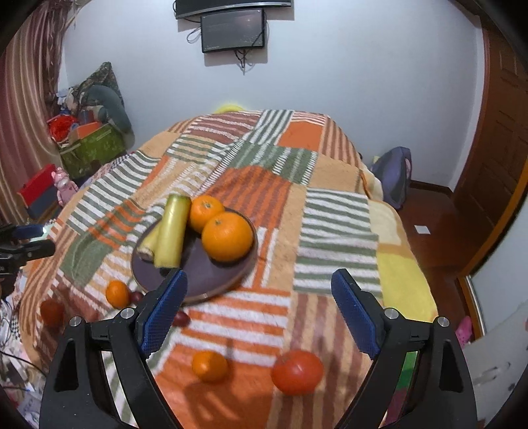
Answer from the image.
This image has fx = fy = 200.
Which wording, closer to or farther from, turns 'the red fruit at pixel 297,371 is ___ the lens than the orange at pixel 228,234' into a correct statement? closer to
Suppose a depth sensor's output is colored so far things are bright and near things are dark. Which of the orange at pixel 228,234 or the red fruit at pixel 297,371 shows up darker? the red fruit
